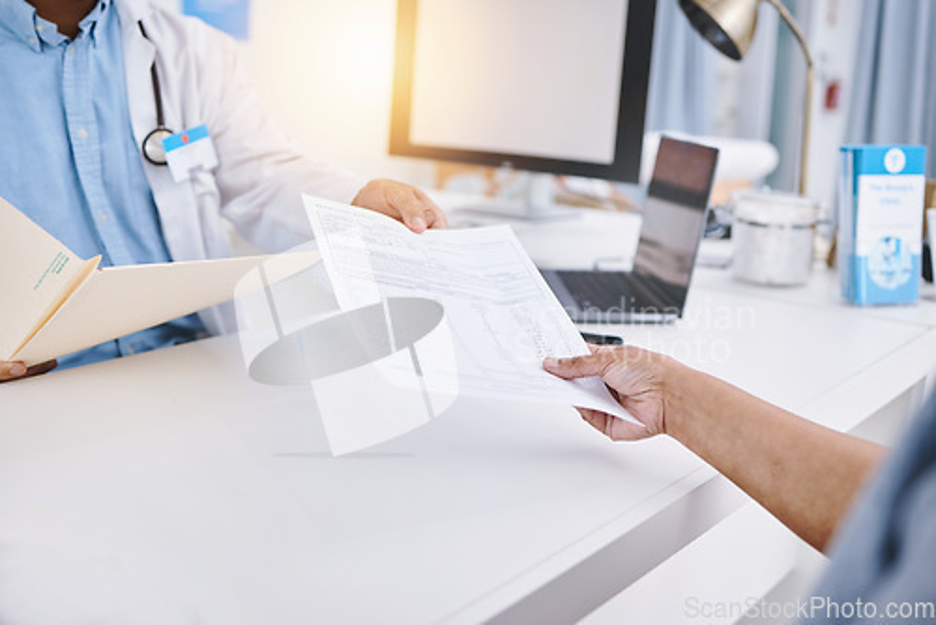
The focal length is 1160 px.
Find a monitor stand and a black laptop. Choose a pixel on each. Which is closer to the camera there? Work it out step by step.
Monitor stand: at (525, 204), depth ≈ 186.0 cm
Black laptop: at (652, 249), depth ≈ 130.2 cm
Compare the depths: 130.2 < 186.0
Answer: black laptop
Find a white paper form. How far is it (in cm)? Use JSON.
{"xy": [467, 298], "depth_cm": 93.5}
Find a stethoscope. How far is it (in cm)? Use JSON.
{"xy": [161, 128], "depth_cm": 128.2}
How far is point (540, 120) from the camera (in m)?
1.622
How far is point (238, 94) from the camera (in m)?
1.419
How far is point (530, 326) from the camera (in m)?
0.938
